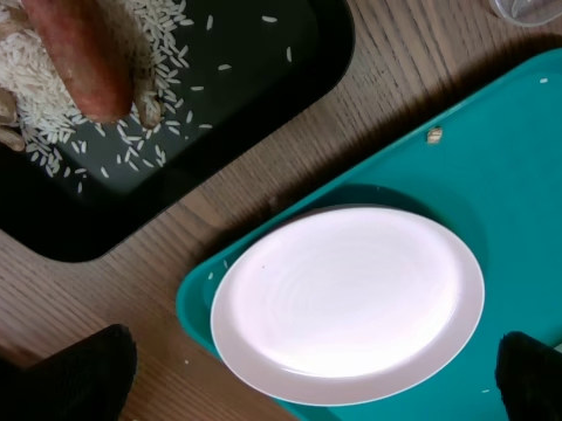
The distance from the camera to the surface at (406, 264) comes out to 25.6 centimetres.
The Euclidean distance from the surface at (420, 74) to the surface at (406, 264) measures 12.6 centimetres.
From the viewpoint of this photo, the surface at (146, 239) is 24.7 centimetres away.
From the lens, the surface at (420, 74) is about 19.9 centimetres away.
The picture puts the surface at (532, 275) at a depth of 26.8 centimetres.
